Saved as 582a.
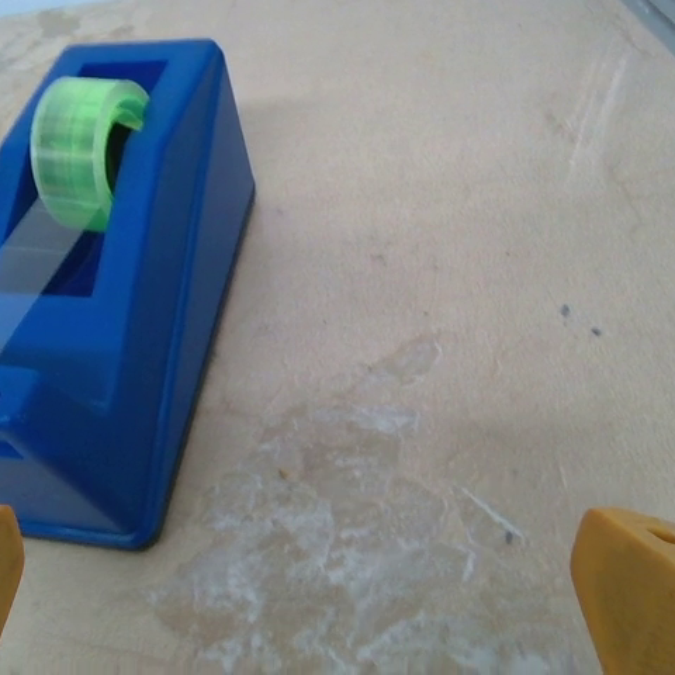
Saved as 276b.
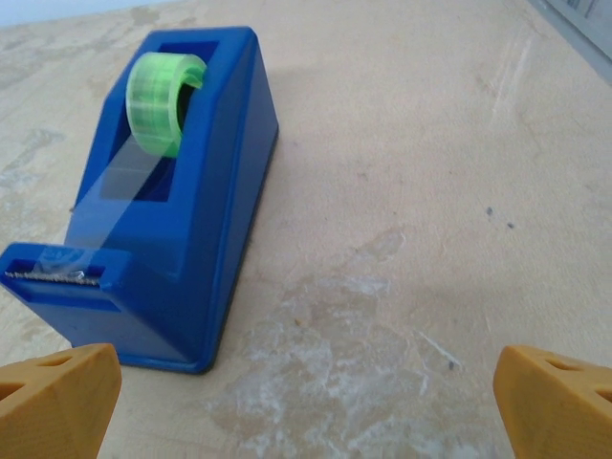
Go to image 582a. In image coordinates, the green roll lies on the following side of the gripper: left.
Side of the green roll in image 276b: left.
